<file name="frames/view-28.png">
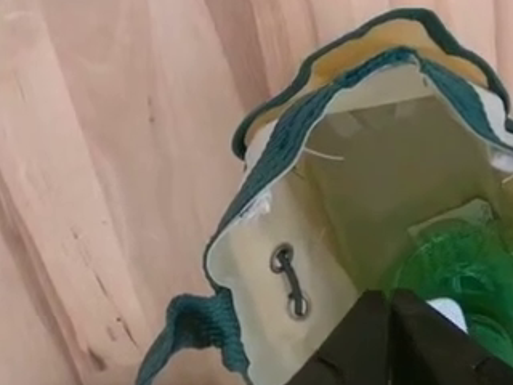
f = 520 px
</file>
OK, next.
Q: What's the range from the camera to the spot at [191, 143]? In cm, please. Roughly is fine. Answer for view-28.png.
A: About 27 cm.
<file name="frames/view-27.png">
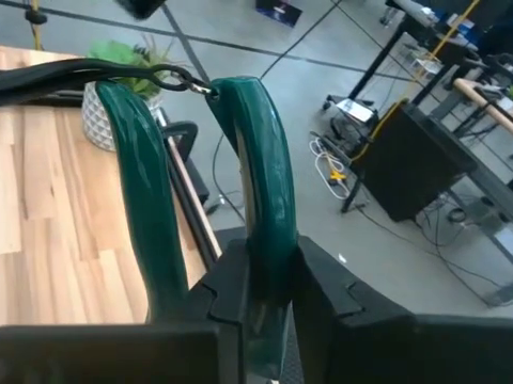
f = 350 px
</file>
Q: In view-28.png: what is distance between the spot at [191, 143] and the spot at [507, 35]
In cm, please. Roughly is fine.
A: 17 cm or so.
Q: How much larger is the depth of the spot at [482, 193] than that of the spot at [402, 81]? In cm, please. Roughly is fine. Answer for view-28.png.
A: The gap is 13 cm.
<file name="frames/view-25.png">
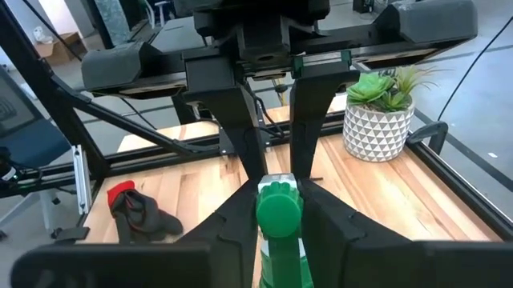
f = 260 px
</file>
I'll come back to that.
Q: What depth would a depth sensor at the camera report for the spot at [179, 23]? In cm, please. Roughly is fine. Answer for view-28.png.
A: The spot at [179, 23] sits about 25 cm away.
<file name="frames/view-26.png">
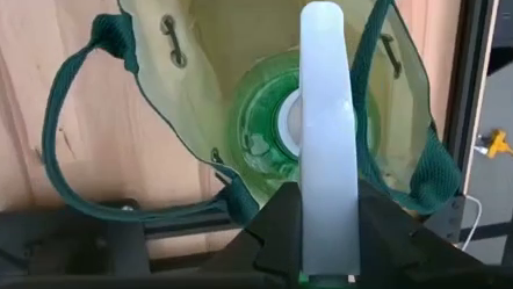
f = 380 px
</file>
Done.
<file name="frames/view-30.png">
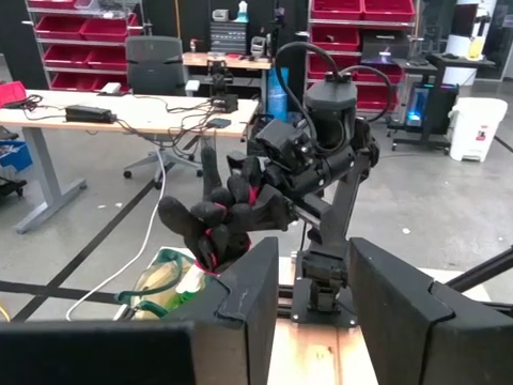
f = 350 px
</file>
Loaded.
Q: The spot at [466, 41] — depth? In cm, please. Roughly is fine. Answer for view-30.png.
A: Roughly 322 cm.
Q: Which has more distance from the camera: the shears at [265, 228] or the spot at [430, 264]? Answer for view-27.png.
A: Looks like the spot at [430, 264].
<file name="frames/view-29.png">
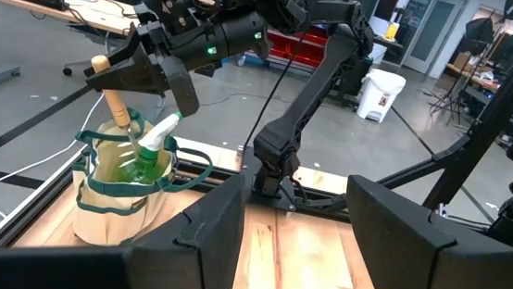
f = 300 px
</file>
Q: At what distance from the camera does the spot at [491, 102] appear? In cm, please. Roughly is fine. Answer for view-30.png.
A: Approximately 321 cm.
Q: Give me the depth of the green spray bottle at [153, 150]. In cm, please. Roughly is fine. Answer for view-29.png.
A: 49 cm, roughly.
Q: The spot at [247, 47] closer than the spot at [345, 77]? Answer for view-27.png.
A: yes
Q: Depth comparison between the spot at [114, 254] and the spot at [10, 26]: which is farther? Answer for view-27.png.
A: The spot at [10, 26] is farther.
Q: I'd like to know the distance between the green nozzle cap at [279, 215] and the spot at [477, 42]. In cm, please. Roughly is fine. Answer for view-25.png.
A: Just about 419 cm.
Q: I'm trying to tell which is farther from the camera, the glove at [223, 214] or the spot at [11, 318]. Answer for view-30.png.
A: That would be the spot at [11, 318].
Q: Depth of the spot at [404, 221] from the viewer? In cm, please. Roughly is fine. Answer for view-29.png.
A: Approximately 7 cm.
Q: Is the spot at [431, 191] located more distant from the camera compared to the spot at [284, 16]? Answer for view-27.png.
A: no
